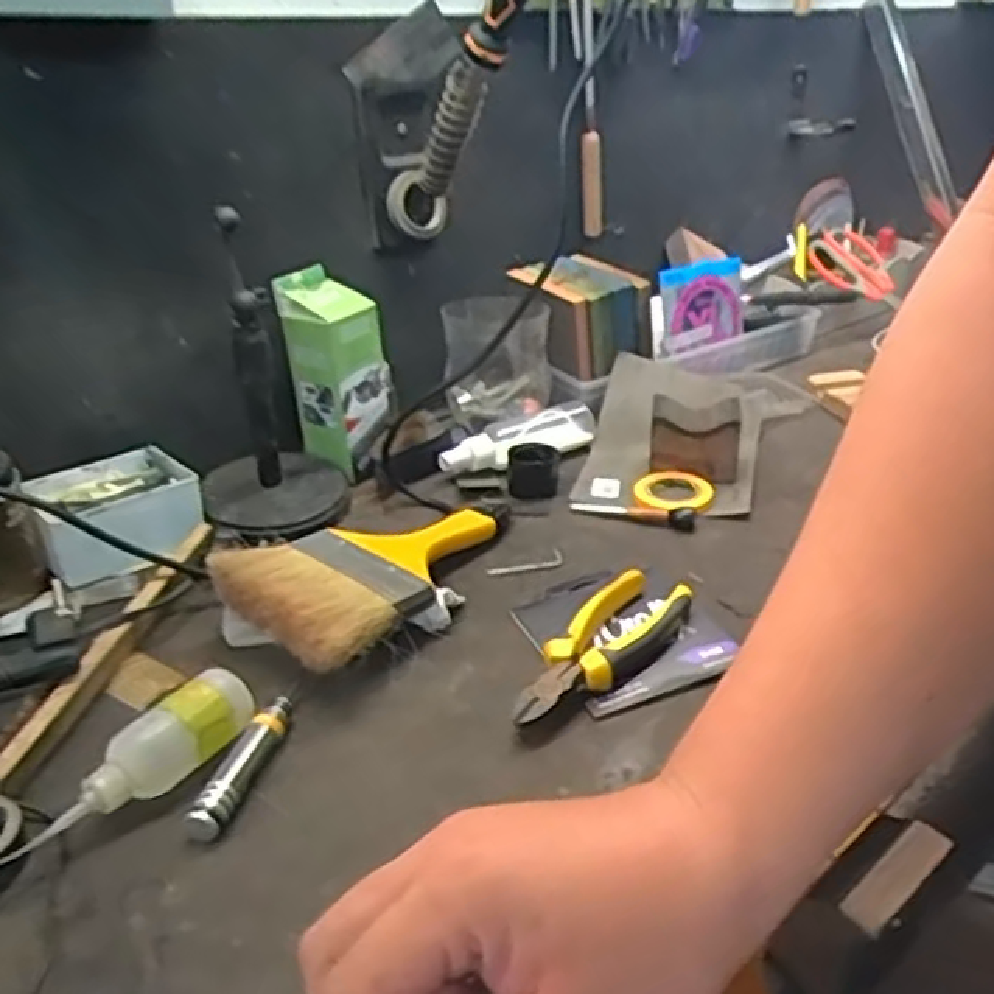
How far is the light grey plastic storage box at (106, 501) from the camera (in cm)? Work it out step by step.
Edge pixels: (45, 537), (200, 490)
Actual span ≈ 11.3 cm
Span in the image = √((200 - 45)² + (537 - 490)²) = 162 px
Focal length ≈ 950 px
Distance from the camera = focal length · actual span / span in the image = 950 · 11.3 / 162 = 66.3 cm
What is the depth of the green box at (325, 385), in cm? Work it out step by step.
Edge pixels: (313, 264), (357, 479)
Actual span ≈ 17.3 cm
Span in the image = √((357 - 313)² + (479 - 264)²) = 219 px
Distance from the camera = focal length · actual span / span in the image = 950 · 17.3 / 219 = 75.0 cm
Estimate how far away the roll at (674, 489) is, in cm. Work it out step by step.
Edge pixels: (632, 491), (715, 491)
Actual span ≈ 6.5 cm
Span in the image = 715 - 632 = 83 px
Distance from the camera = focal length · actual span / span in the image = 950 · 6.5 / 83 = 74.4 cm
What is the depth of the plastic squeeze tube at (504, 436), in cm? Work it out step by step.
Edge pixels: (438, 467), (595, 421)
Actual span ≈ 13.7 cm
Span in the image = √((595 - 438)² + (467 - 421)²) = 164 px
Distance from the camera = focal length · actual span / span in the image = 950 · 13.7 / 164 = 79.4 cm
